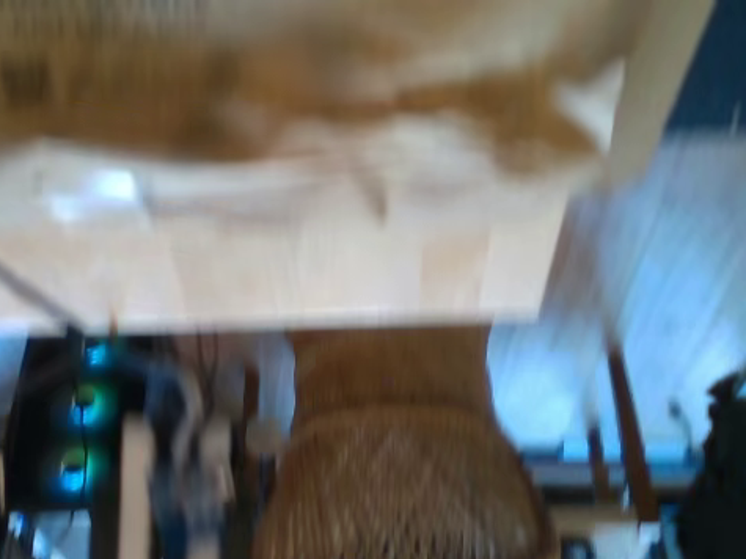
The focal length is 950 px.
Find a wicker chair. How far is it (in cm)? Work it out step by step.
Position in the image: (399, 487)
Edges: (275, 474), (524, 469)
Apparent size = √((524 - 275)² + (474 - 469)²) = 249 px
Actual size ≈ 41.0 cm
Depth = focal length × actual size / apparent size = 950 × 41.0 / 249 = 156.4 cm
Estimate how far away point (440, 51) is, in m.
0.437
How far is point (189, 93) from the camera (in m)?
0.463
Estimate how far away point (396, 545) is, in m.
1.393
